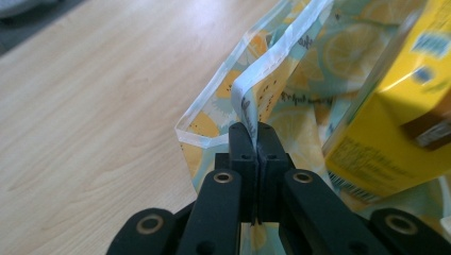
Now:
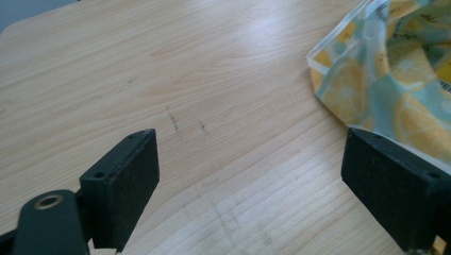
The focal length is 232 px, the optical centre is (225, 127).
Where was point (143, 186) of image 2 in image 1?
on the gripper
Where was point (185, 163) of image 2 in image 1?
out of view
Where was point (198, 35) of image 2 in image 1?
[67, 141]
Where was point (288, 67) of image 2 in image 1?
[174, 169]
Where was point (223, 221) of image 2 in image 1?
out of view
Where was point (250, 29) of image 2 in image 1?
[128, 117]
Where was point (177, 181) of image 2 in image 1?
out of view
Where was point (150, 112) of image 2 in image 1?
out of view
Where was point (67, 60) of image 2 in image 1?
out of view
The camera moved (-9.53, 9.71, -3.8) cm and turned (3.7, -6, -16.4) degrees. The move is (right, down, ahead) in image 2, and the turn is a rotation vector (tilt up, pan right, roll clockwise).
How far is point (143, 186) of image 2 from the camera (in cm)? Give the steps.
In image 1: it moves with the camera, so can't triangulate
Depth by eye ≈ 8.5 cm
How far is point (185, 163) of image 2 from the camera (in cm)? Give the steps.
In image 1: out of view, so can't triangulate
Depth by eye ≈ 18.5 cm
